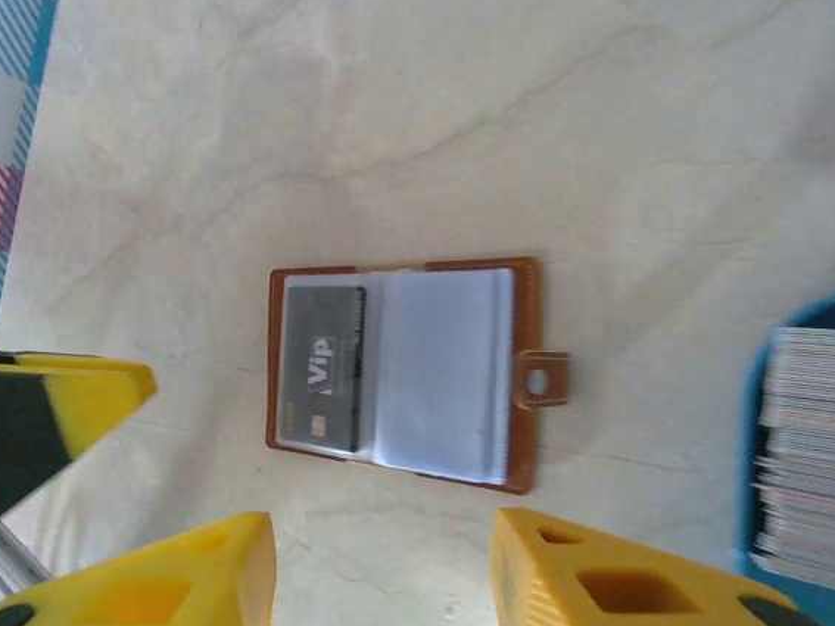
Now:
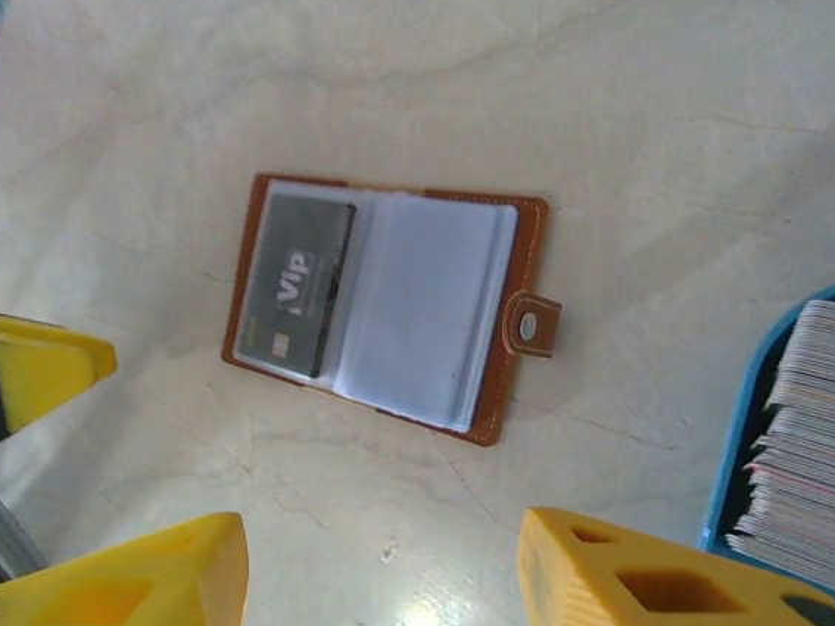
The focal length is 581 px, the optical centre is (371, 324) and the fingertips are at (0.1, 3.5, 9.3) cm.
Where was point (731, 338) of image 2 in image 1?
[730, 358]
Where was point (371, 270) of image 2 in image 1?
[389, 345]
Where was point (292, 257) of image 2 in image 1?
[315, 342]
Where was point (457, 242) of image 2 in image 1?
[461, 308]
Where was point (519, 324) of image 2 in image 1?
[526, 382]
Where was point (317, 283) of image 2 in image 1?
[342, 364]
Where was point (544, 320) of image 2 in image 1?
[552, 371]
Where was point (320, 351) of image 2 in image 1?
[355, 426]
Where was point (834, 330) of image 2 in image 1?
[811, 353]
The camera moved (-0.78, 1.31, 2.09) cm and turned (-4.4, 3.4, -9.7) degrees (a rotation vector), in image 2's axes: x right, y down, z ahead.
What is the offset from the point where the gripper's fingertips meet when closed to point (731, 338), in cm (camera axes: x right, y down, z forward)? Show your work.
Same point in image 1: (730, 358)
Lens distortion: small
Without the rotation = (730, 358) rotated by (4.4, -3.4, 9.7) degrees = (676, 368)
Disparity in x = 676 − 731 = -55 px
Pixels from centre = 676 − 371 = 305 px
Depth = (focal length × move right − pixels from centre × move ahead) / disparity = (581 × (-0.78) − 305 × 2.09) / (-55) = (-453.18 − 637.45) / (-55) = -1090.63 / (-55) = 19.8 cm
Right of the camera = (x − centre x) × depth / focal length = (731 − 371) × 19.8 / 581 = 12.3 cm
Down from the camera = (y − centre y) × depth / focal length = (338 − 324) × 19.8 / 581 = 0.5 cm
From the fingertips = (right, down, depth) − fingertips = (12.3, 0.5, 19.8) − (0.1, 3.5, 9.3) = (12.2, -3.0, 10.5) cm
Between the fingers? no
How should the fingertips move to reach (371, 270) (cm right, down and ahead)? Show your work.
Same point in image 1: (389, 345)
Lens distortion: small
Without the rotation = (389, 345) rotated by (4.4, -3.4, 9.7) degrees = (355, 300)
Disparity in y = 300 − 270 = 30 px
Pixels from centre = 300 − 324 = -24 px
Depth = (focal length × move down − pixels from centre × move ahead) / disparity = (581 × 1.31 − (-24) × 2.09) / 30 = (761.11 − (-50.16)) / 30 = 811.27 / 30 = 27.0 cm
Right of the camera = (x − centre x) × depth / focal length = (371 − 371) × 27.0 / 581 = 0.0 cm
Down from the camera = (y − centre y) × depth / focal length = (270 − 324) × 27.0 / 581 = -2.5 cm
From the fingertips = (right, down, depth) − fingertips = (0.0, -2.5, 27.0) − (0.1, 3.5, 9.3) = (-0.1, -6.0, 17.7) cm
Between the fingers? no
